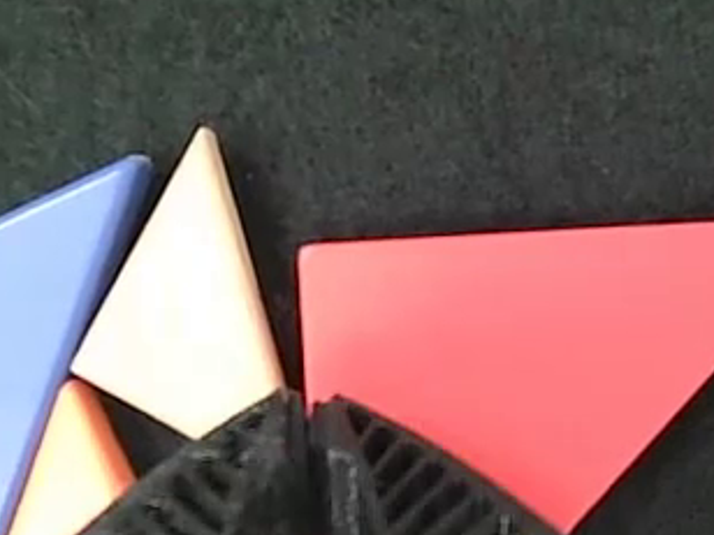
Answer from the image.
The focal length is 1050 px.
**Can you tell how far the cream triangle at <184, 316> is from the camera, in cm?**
13.2 cm.

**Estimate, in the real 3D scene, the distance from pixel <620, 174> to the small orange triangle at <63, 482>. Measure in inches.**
3.2 in.

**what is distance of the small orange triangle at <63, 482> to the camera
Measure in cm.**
13.3 cm.

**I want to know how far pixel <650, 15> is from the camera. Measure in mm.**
138 mm.

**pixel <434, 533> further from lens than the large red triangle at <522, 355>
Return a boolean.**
False

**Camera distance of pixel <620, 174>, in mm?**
138 mm.

